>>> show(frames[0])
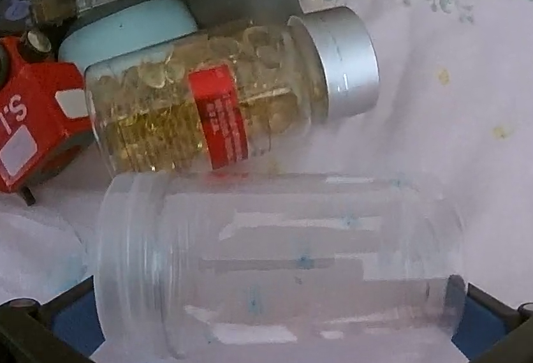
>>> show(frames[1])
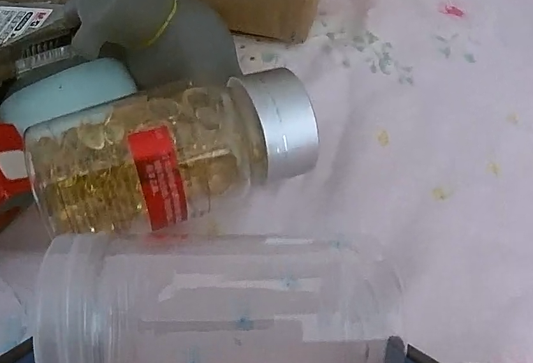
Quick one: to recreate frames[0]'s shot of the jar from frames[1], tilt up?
no
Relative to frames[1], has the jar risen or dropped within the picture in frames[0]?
risen
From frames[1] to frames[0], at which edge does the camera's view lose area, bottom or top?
top
